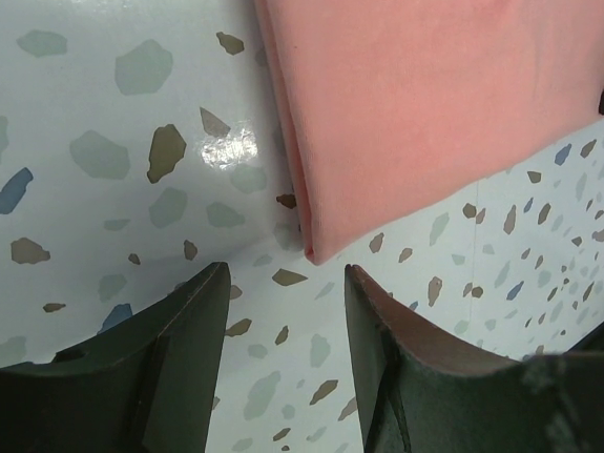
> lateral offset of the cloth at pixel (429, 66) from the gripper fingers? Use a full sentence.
Lining my fingers up with the cloth at pixel (429, 66) takes a sideways move of 0.056 m to the right.
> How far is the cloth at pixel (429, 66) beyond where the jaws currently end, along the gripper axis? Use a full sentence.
For the fingertips to be even with the cloth at pixel (429, 66), the arm must advance 0.066 m.
